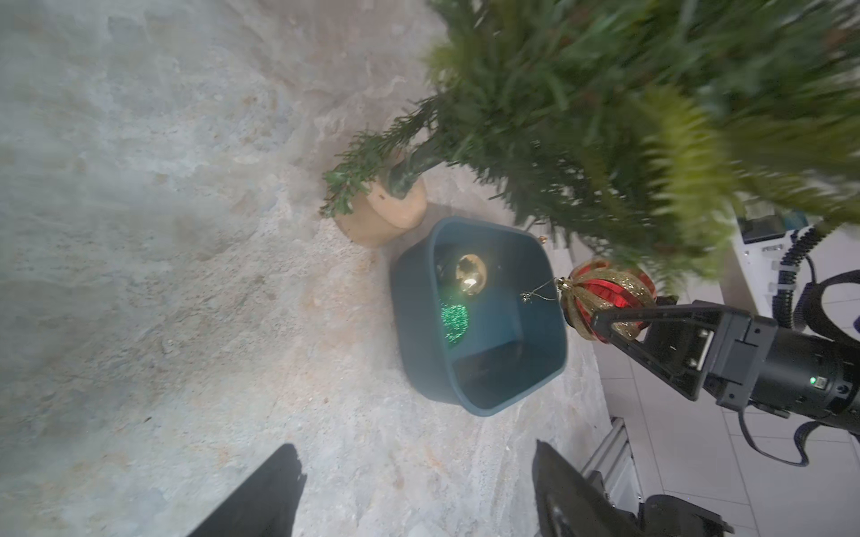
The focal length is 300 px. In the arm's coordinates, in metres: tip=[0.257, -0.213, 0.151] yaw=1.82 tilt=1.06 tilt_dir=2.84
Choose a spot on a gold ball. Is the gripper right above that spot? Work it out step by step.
Gold ball: pixel (470, 273)
Spot straight below the gripper: (268, 426)
Gap right in the image: about 0.152 m
Gap up in the image: about 0.124 m
Image right, in the arm's axes = (cos(yaw), sin(yaw)) = (cos(1.82), sin(1.82)) = (-0.247, 0.969)
Image up, in the arm's axes = (-sin(yaw), cos(yaw)) = (-0.969, -0.247)
Move = gap right * image right + gap up * image up = 0.152 * (-0.247, 0.969) + 0.124 * (-0.969, -0.247) = (-0.158, 0.117) m
Target = tip + move = (0.257, -0.213) + (-0.158, 0.117) = (0.099, -0.096) m
Length of the move = sqrt((-0.158)^2 + 0.117^2) = 0.197 m
Lined up (within 0.02 m)? 0.197 >= 0.02, so no
